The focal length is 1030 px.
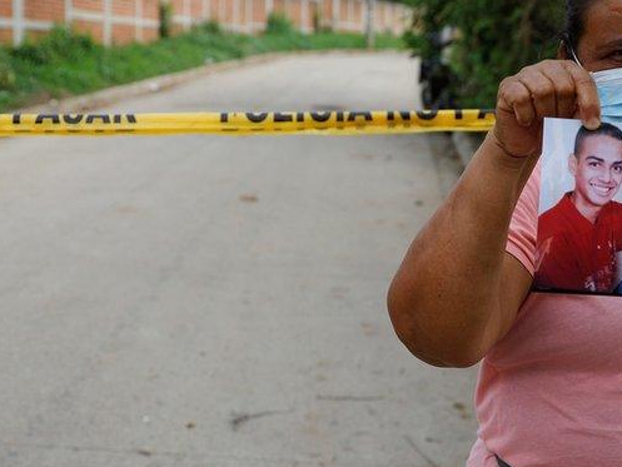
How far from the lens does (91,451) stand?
417 centimetres

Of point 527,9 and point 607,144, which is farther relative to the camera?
point 527,9

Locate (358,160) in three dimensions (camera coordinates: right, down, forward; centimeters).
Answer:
(52, -79, 1128)

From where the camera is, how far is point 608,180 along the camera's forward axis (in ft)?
4.23

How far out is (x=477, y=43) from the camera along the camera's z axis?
34.7 feet

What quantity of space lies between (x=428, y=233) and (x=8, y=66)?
592 inches

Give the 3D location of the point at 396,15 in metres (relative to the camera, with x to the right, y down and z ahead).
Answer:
(4.66, -11.87, 56.25)

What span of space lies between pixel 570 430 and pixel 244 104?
1587 centimetres

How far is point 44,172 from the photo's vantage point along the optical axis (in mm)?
9905

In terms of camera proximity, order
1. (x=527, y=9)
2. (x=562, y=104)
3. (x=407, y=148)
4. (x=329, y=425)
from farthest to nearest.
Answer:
1. (x=407, y=148)
2. (x=527, y=9)
3. (x=329, y=425)
4. (x=562, y=104)

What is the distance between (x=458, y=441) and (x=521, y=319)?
2.97 meters

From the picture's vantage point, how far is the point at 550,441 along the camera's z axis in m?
1.51

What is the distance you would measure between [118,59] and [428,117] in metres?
17.9

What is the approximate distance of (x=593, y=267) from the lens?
133 centimetres

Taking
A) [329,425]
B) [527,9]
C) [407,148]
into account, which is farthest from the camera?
[407,148]

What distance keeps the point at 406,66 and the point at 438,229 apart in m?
27.3

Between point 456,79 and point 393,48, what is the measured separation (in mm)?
32861

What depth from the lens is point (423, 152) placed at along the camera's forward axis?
12403 millimetres

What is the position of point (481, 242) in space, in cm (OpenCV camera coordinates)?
(22, 1, 131)

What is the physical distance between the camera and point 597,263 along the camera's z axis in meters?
1.32

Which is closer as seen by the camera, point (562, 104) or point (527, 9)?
point (562, 104)

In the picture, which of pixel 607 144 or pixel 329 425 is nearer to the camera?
pixel 607 144

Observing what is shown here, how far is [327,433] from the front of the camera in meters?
4.37
